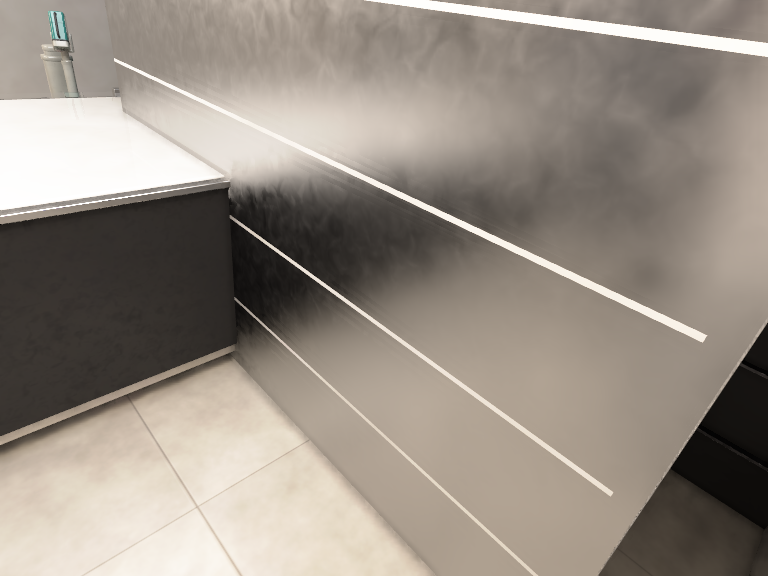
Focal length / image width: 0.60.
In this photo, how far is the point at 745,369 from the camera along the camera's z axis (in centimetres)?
162.1

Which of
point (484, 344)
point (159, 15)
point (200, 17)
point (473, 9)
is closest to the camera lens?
point (473, 9)

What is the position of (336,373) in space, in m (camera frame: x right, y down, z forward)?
(-0.155, 0.280, 1.531)

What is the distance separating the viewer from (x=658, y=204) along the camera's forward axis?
701 millimetres

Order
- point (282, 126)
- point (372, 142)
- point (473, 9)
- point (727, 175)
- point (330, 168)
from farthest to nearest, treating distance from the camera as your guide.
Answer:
point (282, 126)
point (330, 168)
point (372, 142)
point (473, 9)
point (727, 175)

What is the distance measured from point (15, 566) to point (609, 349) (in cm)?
167.9

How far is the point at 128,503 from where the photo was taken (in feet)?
5.013

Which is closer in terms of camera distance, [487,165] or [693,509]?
[487,165]

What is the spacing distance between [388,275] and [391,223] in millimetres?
140

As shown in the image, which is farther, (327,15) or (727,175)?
(327,15)

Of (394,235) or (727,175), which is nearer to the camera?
(727,175)

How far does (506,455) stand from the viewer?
42.50 inches

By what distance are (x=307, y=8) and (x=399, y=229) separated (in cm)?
57.9

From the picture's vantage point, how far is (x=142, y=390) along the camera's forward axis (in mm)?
1944

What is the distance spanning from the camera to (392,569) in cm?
144.8

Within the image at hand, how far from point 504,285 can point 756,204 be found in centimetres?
42.5

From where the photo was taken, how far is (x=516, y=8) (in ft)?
2.524

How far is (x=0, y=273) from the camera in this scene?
4.389 ft

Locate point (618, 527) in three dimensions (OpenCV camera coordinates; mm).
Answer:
(459, 468, 916)

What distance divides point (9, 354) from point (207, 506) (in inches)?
30.76

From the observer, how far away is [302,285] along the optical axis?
152.6 cm

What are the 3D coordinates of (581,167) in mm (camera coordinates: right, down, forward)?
(324, -197, 767)

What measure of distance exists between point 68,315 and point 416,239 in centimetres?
120.1
